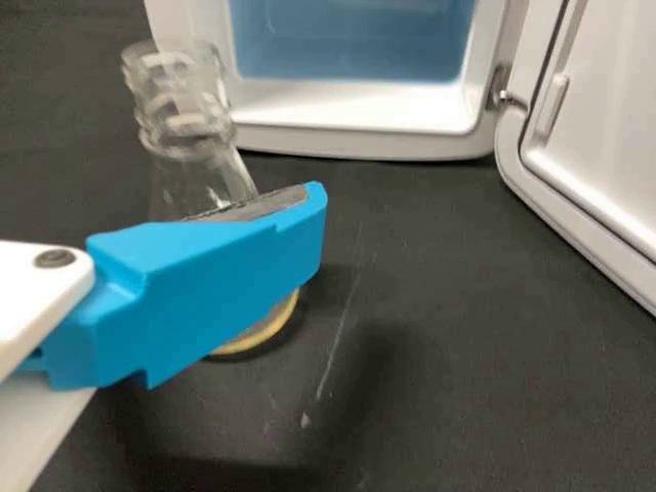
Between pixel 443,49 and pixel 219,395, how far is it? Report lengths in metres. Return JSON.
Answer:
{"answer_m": 0.413}
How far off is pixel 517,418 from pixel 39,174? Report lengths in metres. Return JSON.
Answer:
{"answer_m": 0.374}
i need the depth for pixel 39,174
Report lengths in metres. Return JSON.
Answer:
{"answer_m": 0.358}
